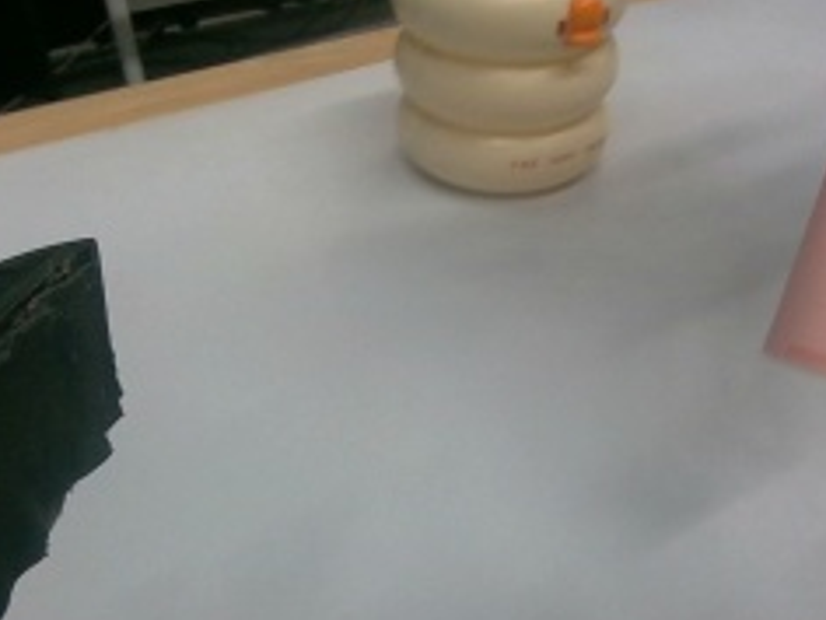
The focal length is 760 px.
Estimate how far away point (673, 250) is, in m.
0.32
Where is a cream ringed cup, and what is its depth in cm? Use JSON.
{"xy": [505, 50], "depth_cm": 30.8}
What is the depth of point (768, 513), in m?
0.22
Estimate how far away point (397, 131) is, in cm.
40.9
